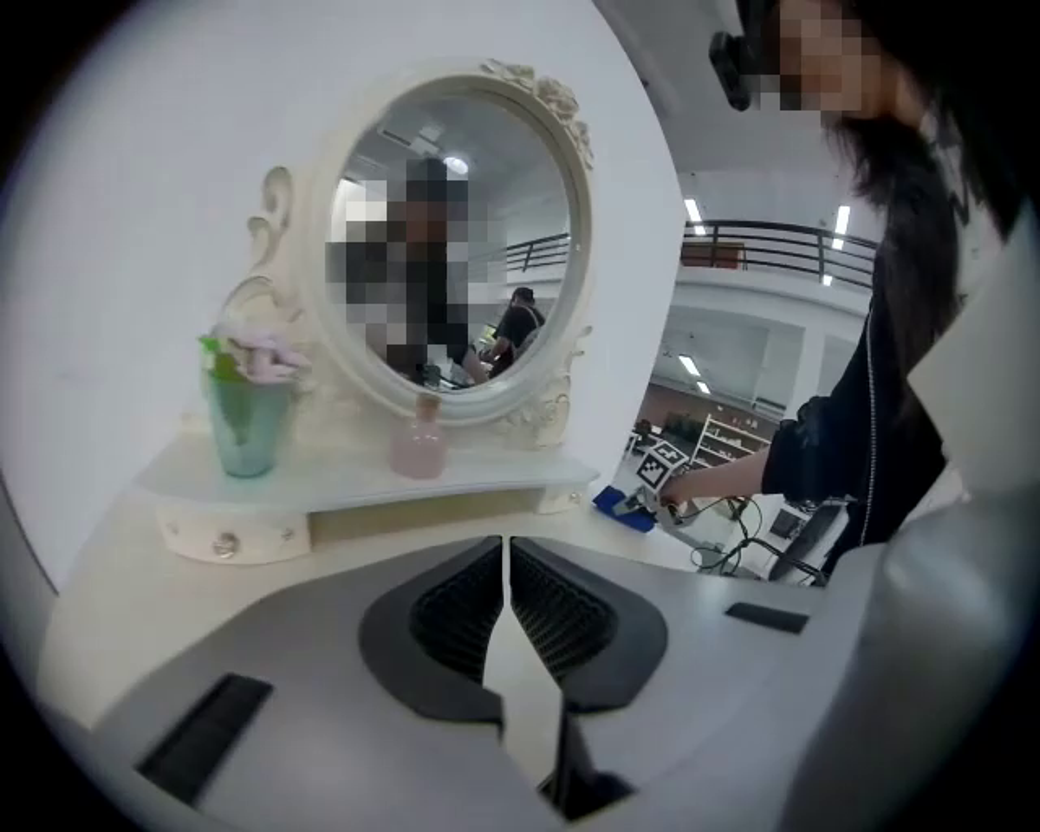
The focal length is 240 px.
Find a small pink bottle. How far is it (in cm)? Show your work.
Location: (421, 442)
Edge pixels: (395, 435), (442, 435)
Apparent span = 442 - 395 = 47 px
Real span ~ 6.1 cm
Depth = focal length * real span / apparent span = 240 * 6.1 / 47 = 31.1 cm
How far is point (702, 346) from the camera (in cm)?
328.1
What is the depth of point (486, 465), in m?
0.417
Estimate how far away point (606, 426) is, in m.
0.807
